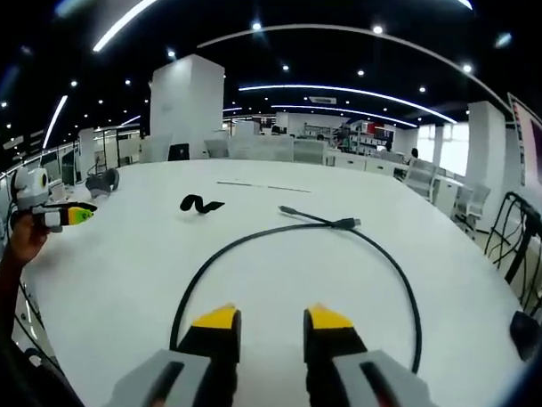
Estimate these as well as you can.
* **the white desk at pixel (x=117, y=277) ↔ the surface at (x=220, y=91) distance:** 375 cm.
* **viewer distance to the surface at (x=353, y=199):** 45 cm.
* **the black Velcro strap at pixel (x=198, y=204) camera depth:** 32 cm.
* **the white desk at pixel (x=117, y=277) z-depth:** 15 cm.
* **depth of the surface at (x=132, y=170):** 101 cm.
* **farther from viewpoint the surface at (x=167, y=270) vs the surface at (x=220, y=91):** The surface at (x=220, y=91).
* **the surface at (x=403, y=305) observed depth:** 13 cm.
